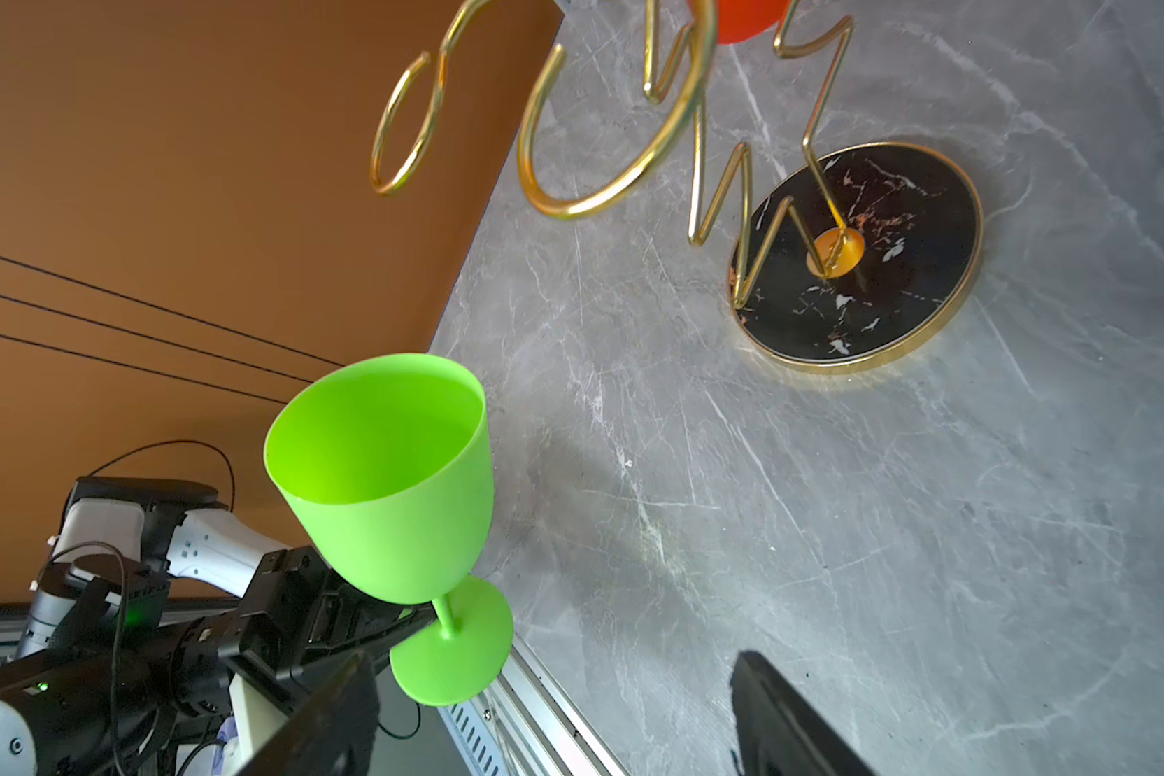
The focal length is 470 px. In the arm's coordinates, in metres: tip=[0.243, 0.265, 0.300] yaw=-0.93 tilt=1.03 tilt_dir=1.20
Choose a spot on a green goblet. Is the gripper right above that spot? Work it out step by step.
Green goblet: at (403, 494)
Spot straight below the gripper: (849, 613)
Error right in the picture ~ -0.079 m
Error up in the picture ~ 0.044 m
Picture right, in the arm's axes = (cos(yaw), sin(yaw)) = (cos(-0.93), sin(-0.93)) = (0.598, -0.802)
Picture up, in the arm's axes = (-sin(yaw), cos(yaw)) = (0.802, 0.598)
Move = error right * picture right + error up * picture up = -0.079 * (0.598, -0.802) + 0.044 * (0.802, 0.598) = (-0.012, 0.090) m
New position = tip + move = (0.243, 0.265) + (-0.012, 0.090) = (0.231, 0.355) m
Length of the move = sqrt((-0.012)**2 + 0.090**2) = 0.091 m
Lined up (within 0.02 m)? 0.091 >= 0.02, so no
